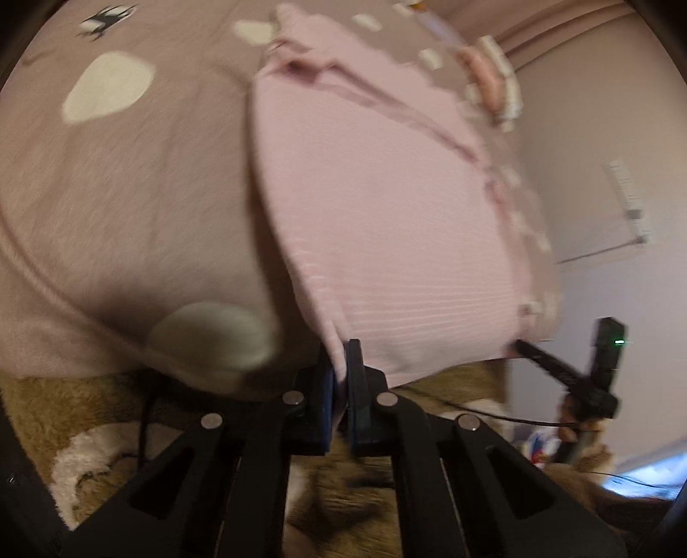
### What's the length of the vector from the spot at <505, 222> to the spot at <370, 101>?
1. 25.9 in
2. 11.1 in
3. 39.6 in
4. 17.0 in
2. 11.1 in

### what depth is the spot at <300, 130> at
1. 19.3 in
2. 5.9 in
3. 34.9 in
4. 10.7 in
2. 5.9 in

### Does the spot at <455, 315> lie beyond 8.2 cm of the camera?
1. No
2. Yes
2. Yes

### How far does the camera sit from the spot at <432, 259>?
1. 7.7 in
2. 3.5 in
1. 7.7 in

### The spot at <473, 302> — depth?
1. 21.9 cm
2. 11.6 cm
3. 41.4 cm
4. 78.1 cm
1. 21.9 cm

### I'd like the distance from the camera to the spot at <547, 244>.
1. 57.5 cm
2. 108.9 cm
1. 57.5 cm

